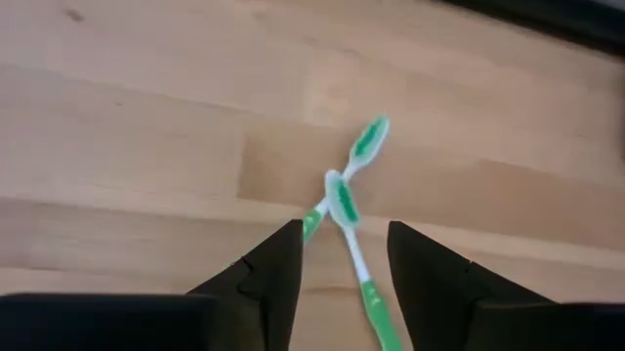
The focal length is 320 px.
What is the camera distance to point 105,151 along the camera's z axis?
153mm

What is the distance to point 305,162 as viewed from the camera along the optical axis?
0.572ft

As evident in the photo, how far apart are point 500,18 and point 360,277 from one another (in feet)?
0.633

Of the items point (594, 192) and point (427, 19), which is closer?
point (427, 19)

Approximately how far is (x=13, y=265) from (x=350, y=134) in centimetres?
17.4

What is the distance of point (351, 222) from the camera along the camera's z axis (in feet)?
0.572

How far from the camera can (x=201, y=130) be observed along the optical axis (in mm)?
163

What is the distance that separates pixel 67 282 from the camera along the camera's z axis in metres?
0.146

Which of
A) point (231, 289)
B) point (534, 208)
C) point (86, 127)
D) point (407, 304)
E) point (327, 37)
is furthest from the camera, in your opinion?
point (534, 208)

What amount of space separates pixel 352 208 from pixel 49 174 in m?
0.149

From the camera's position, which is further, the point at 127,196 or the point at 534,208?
the point at 534,208

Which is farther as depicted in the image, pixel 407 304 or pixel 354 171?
pixel 354 171

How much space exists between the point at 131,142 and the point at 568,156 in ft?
0.897

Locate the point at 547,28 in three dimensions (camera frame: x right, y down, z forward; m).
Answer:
(0.161, -0.104, 0.217)

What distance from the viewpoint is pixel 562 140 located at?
0.707 ft

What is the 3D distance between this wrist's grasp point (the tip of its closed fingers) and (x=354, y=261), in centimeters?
7.4

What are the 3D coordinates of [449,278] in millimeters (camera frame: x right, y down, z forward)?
(28, 21, 65)

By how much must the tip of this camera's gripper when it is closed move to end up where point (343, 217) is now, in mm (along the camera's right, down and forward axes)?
(5, 2, 64)

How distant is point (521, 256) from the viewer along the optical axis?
0.666 feet

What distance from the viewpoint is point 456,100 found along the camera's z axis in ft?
0.650

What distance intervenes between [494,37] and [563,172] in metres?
0.103

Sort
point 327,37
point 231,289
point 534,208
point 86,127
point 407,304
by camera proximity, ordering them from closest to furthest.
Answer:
point 231,289 → point 407,304 → point 86,127 → point 327,37 → point 534,208

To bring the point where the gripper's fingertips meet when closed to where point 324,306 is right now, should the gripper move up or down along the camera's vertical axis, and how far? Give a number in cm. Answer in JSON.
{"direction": "down", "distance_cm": 5.1}

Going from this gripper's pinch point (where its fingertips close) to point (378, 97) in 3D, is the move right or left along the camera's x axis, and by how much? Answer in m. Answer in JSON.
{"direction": "right", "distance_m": 0.027}

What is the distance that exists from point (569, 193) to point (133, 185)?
27.1cm

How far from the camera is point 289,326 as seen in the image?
0.278 feet

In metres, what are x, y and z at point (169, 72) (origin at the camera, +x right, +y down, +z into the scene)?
(-0.075, -0.055, 0.161)
